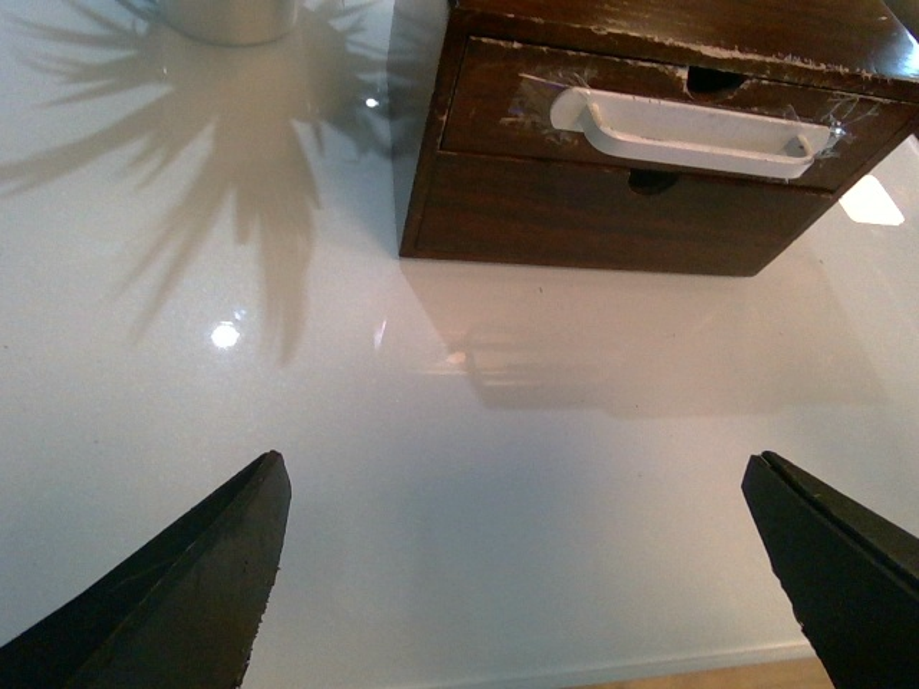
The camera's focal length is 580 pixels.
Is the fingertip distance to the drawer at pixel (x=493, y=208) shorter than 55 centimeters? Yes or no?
Yes

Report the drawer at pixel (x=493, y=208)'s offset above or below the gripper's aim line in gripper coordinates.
4.9 centimeters down

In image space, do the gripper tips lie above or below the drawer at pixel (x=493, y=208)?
Below

